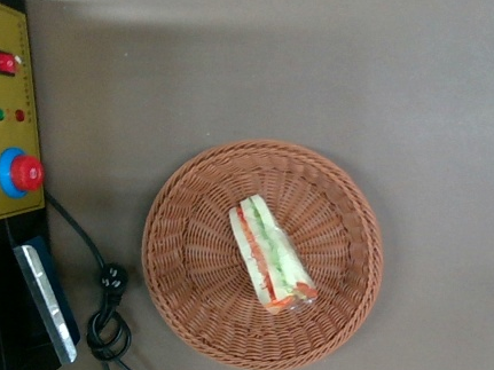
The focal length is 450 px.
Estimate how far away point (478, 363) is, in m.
0.622
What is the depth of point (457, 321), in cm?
60.9
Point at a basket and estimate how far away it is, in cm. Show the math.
Position in the image: (182, 293)
Edges: (142, 255), (382, 255)
Apparent span = 382 − 142 = 240 px
Physical span ≈ 29.3 cm
Distance from the camera = focal length × physical span / apparent span = 450 × 29.3 / 240 = 54.9 cm
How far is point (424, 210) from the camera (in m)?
0.575
